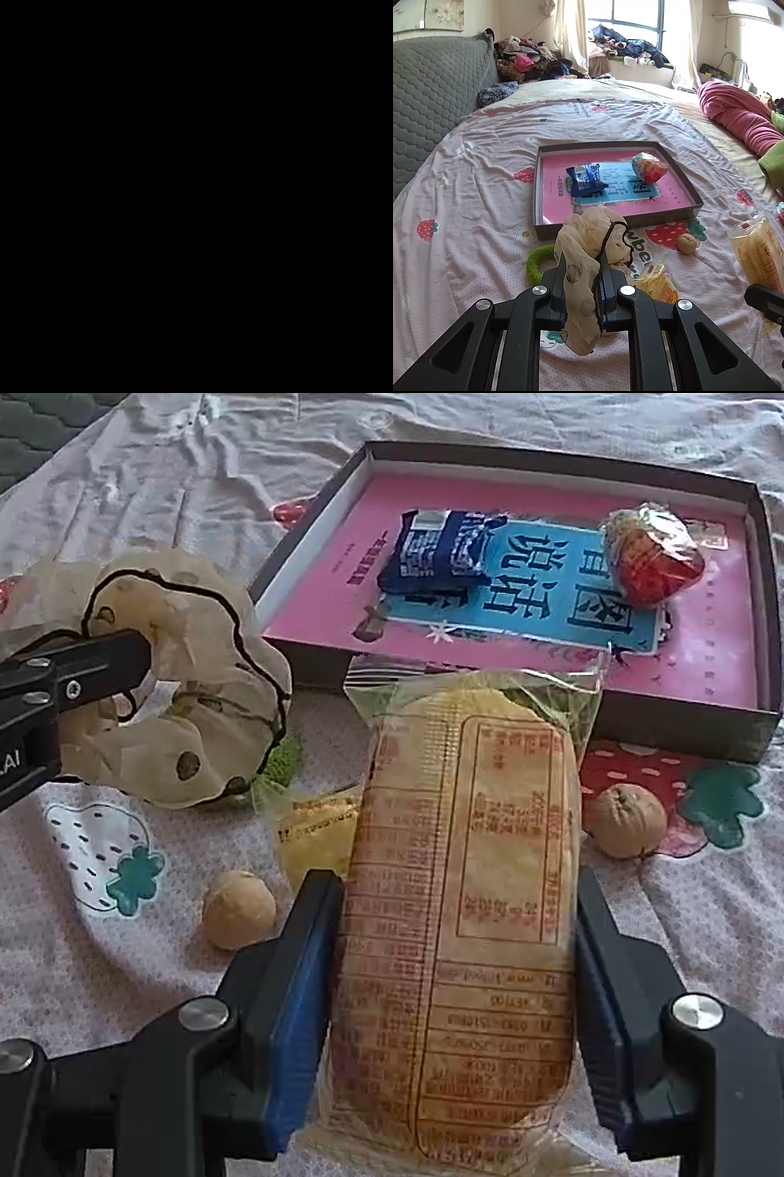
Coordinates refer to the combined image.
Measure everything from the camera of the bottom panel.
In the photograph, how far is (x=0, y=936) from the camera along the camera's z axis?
0.924 ft

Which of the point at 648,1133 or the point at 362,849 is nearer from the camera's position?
the point at 648,1133

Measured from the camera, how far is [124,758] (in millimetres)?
180

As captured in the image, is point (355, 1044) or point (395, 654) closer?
point (355, 1044)

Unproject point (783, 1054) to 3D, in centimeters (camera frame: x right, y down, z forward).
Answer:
(4.8, 3.6, 6.8)

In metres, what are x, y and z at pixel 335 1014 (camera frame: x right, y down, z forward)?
(-0.009, 0.035, 0.098)

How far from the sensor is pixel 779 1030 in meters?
0.206

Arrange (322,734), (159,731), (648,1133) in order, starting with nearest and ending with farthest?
(648,1133)
(159,731)
(322,734)

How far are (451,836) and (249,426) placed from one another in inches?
24.04

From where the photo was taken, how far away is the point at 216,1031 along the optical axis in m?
0.077

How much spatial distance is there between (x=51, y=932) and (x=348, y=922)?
0.244 metres

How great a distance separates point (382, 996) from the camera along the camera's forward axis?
0.096 metres

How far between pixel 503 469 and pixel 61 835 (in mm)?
389

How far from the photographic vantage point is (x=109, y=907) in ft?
0.950

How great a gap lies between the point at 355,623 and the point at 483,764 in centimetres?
29.7

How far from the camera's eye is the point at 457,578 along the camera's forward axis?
0.381m

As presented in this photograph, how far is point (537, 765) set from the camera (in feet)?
0.356

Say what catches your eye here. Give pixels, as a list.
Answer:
- clear-wrapped yellow cake package [463,887]
